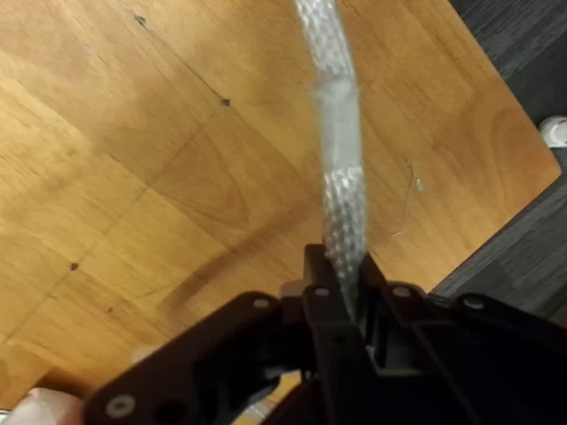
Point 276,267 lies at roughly 32.9 centimetres from the camera.
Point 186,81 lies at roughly 26.8 centimetres from the camera.
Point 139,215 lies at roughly 29.2 centimetres from the camera.
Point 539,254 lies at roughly 163.0 centimetres from the camera.
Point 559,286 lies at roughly 171.4 centimetres from the camera.
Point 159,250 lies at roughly 30.4 centimetres from the camera.
